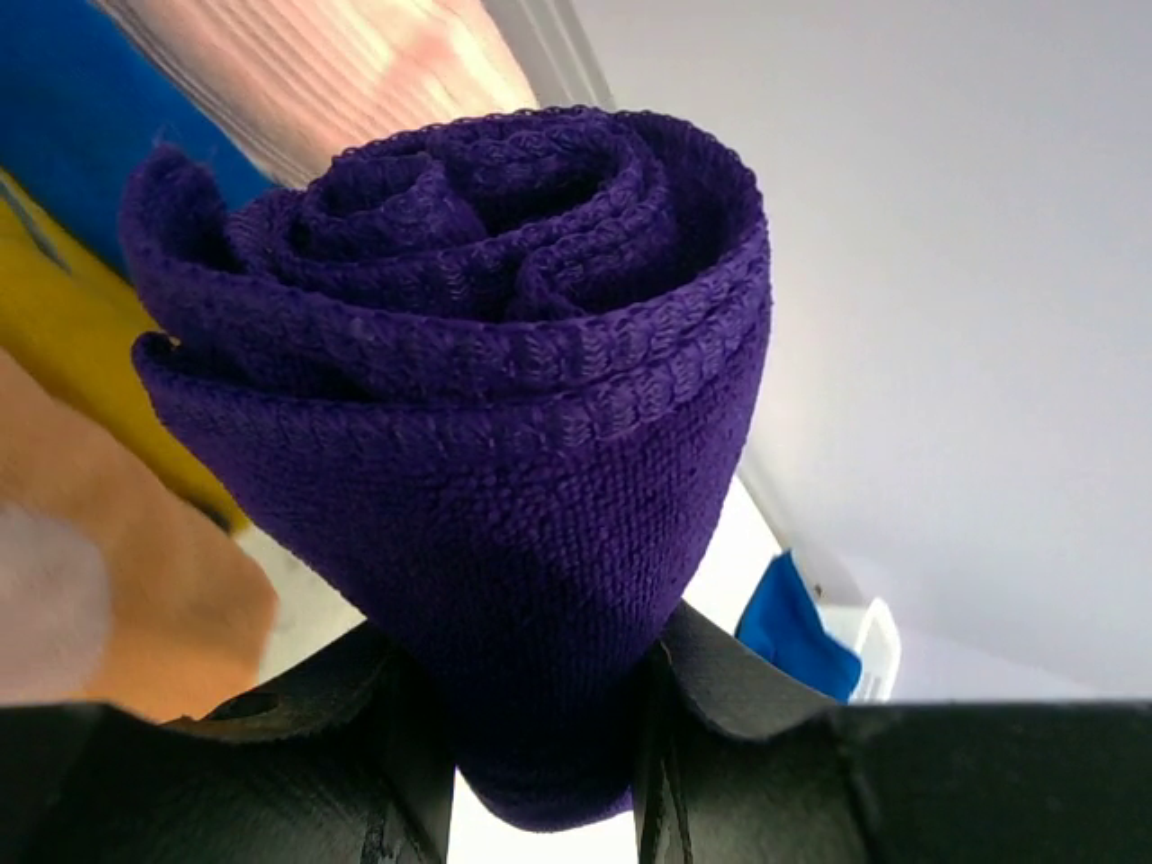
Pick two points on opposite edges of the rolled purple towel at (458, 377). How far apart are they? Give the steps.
True size: about 10.0 cm
Edge pixels: (434, 127), (501, 817)
Apparent size = sqrt((501 - 434)^2 + (817 - 127)^2) = 693 px
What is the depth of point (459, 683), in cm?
8.5
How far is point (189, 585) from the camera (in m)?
0.162
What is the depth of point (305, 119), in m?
0.182
